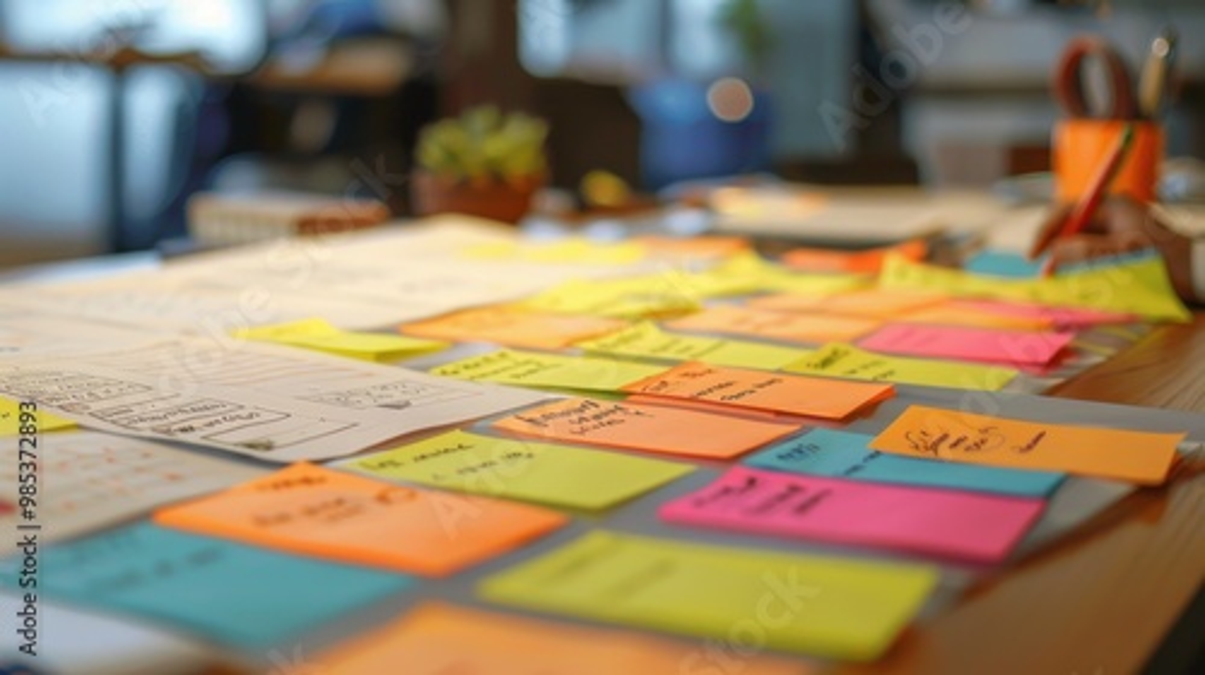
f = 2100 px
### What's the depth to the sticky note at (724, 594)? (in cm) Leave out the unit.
55.6

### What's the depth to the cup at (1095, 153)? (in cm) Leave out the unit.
131.5

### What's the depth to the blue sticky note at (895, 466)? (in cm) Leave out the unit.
68.1

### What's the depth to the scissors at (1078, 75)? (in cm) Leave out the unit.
134.1

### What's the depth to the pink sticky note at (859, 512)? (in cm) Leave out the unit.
62.4

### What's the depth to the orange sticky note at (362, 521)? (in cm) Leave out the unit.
60.4

